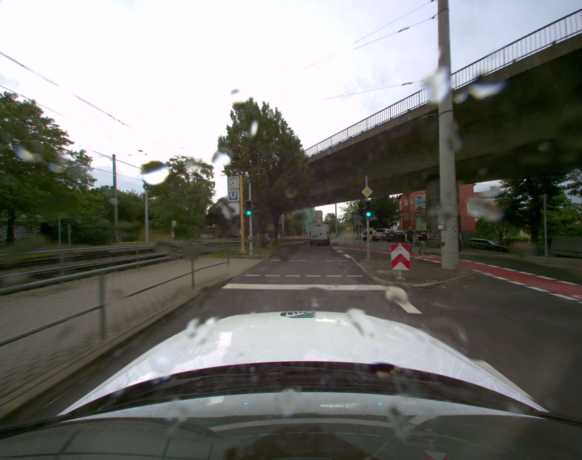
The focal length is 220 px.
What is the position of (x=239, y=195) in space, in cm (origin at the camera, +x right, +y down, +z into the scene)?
(-336, -196, 1322)

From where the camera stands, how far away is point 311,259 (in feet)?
37.7

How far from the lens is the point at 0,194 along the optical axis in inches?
720

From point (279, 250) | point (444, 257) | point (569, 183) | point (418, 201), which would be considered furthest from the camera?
point (418, 201)

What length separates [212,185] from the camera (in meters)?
46.2

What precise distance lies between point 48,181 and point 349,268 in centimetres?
3068

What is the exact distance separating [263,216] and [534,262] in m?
16.0

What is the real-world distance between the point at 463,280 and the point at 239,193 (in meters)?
11.4

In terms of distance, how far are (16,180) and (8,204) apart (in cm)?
560

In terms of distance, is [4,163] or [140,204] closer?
[4,163]

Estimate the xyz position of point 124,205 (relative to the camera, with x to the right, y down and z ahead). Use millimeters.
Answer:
(-29261, -3851, 37343)

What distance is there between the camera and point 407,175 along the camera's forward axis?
803 inches

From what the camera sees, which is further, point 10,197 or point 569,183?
point 569,183

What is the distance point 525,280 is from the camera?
7160 mm

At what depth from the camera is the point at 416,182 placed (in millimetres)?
22745

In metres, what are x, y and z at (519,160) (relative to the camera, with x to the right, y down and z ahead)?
(16.62, -5.01, 16.12)

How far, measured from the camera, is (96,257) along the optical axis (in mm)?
13038

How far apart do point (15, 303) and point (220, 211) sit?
2640 inches

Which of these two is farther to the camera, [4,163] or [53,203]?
[53,203]

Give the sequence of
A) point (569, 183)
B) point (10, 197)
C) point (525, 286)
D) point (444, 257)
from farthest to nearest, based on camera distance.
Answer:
point (569, 183) > point (10, 197) > point (444, 257) > point (525, 286)

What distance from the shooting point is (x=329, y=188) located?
2718 centimetres

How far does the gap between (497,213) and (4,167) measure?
4849 cm

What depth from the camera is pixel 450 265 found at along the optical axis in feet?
27.8
